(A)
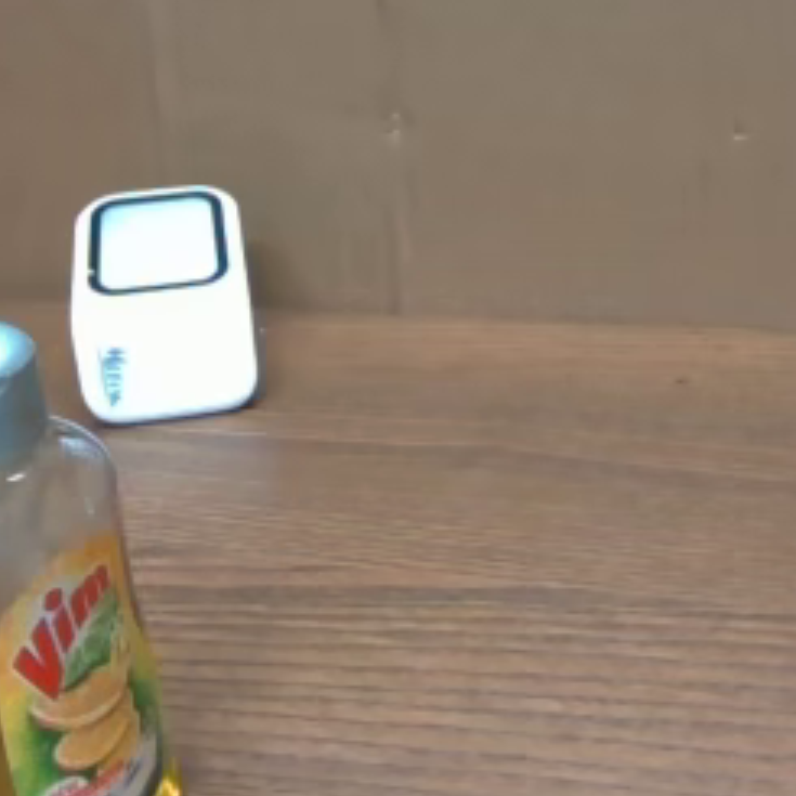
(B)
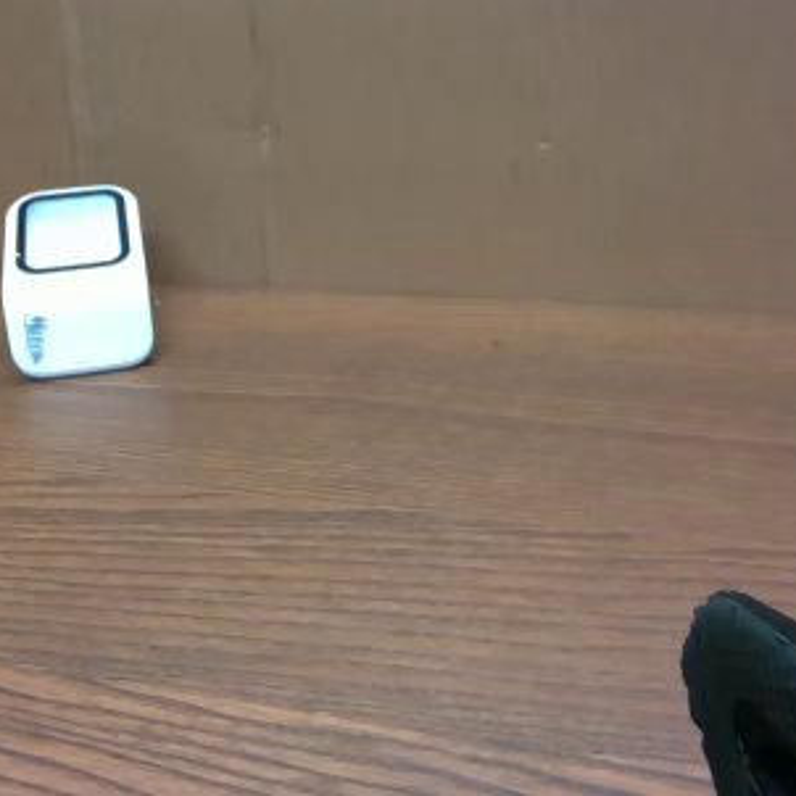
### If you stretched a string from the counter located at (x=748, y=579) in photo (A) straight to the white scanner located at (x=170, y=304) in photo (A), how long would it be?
Roughly 30.1cm.

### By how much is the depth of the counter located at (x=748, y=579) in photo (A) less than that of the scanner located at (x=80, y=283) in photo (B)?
12.1cm.

